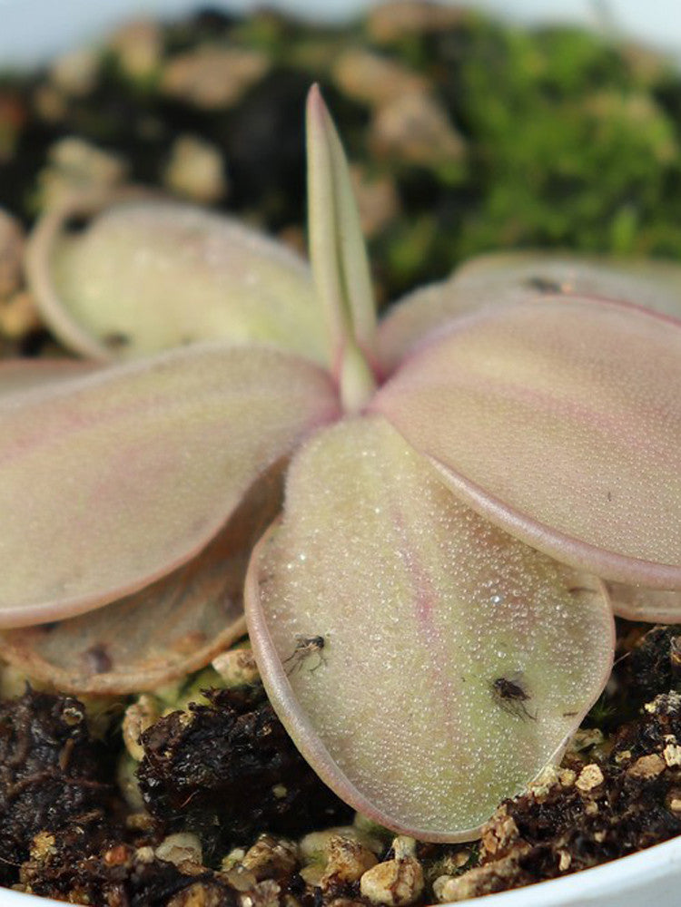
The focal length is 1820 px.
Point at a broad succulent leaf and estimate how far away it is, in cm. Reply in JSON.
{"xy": [417, 636], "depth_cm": 11.4}
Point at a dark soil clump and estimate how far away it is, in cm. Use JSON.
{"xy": [232, 773], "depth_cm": 11.3}
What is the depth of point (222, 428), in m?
0.125
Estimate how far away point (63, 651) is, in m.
0.121
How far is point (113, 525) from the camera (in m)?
0.120
